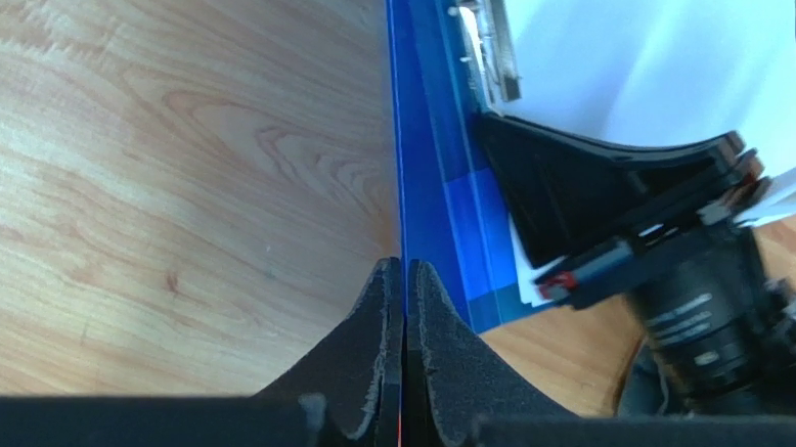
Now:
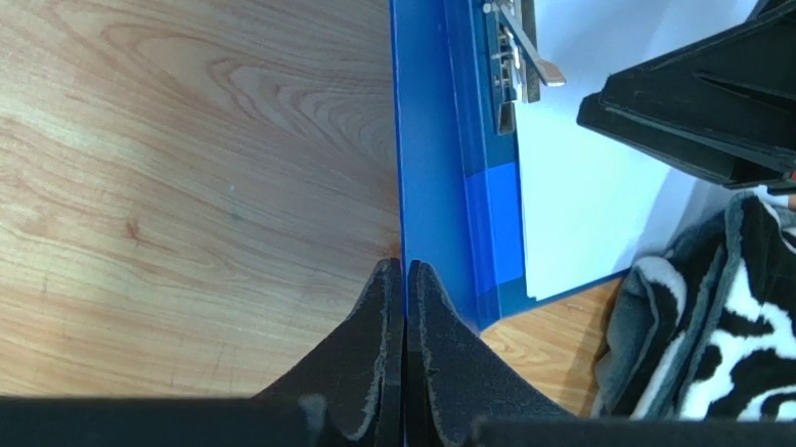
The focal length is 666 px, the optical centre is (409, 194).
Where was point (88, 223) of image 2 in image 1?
[131, 273]
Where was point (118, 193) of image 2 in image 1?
[161, 247]
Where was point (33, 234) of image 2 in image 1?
[79, 281]
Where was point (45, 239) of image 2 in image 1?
[90, 287]
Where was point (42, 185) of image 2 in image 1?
[93, 235]
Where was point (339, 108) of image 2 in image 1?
[373, 179]
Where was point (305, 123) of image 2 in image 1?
[341, 190]
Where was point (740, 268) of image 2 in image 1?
hidden
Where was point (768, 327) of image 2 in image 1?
hidden
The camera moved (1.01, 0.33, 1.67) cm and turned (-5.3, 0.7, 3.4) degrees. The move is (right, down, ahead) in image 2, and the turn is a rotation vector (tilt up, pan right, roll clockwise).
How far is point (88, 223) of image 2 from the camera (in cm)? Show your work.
Match in image 1: (131, 273)
Lens distortion: small
Without the rotation = (131, 273) rotated by (5.3, -0.7, -3.4) degrees = (127, 228)
Shift in x = 127 - 88 = 39 px
Pixels from centre = 127 - 409 = -282 px
Depth = (focal length * move right - pixels from centre * move ahead) / shift = (666 * 1.01 - (-282) * 1.67) / 39 = (672.66 - (-470.94)) / 39 = 1143.6 / 39 = 29.3 cm
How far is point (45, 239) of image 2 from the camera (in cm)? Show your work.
Match in image 1: (90, 287)
Lens distortion: small
Without the rotation = (90, 287) rotated by (5.3, -0.7, -3.4) degrees = (87, 244)
Shift in x = 87 - 45 = 42 px
Pixels from centre = 87 - 409 = -322 px
Depth = (focal length * move right - pixels from centre * move ahead) / shift = (666 * 1.01 - (-322) * 1.67) / 42 = (672.66 - (-537.74)) / 42 = 1210.4 / 42 = 28.8 cm
